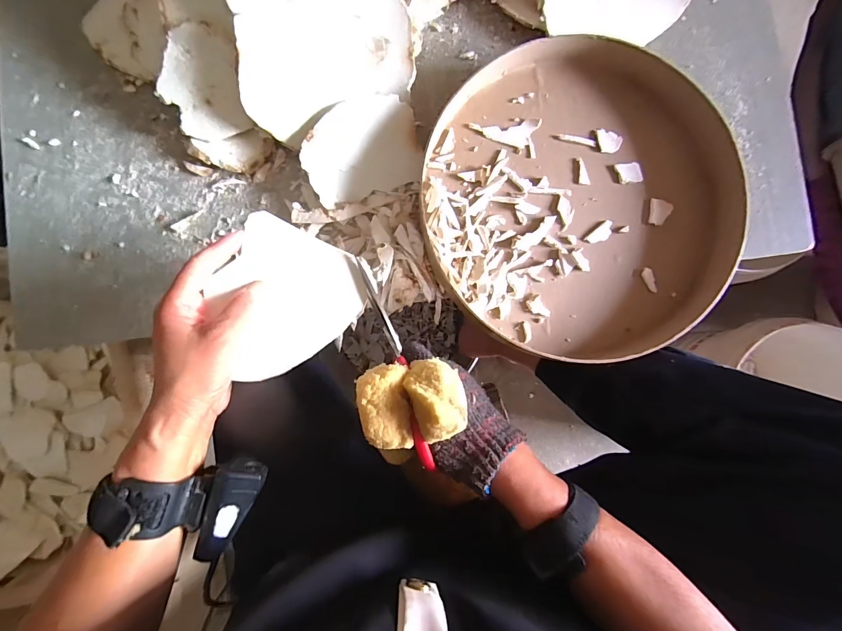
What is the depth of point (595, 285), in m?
0.346
